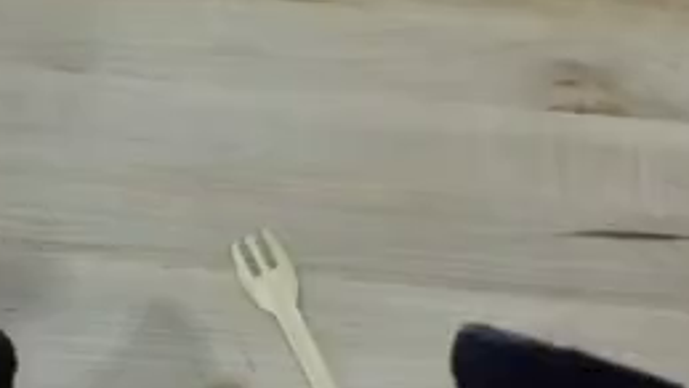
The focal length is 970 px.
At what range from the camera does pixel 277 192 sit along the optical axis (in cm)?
46.6

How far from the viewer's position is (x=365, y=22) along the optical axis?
49.0cm

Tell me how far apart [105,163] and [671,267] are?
0.27 meters

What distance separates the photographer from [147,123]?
0.47 metres

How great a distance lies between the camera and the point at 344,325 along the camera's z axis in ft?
1.49

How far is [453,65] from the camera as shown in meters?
0.49

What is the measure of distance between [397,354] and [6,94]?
0.23m

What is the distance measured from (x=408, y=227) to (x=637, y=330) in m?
0.12

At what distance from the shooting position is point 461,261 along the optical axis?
466mm

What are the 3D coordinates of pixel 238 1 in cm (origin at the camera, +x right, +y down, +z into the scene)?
(-5.3, -9.5, 48.7)

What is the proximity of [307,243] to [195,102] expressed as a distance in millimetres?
88

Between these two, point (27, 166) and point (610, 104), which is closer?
point (27, 166)

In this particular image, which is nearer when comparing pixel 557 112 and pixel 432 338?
pixel 432 338

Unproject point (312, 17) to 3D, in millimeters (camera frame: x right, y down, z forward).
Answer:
(-17, -86, 488)

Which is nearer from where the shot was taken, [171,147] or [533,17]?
[171,147]

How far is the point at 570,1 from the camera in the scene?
1.645 feet

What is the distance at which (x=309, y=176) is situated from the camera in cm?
46.9
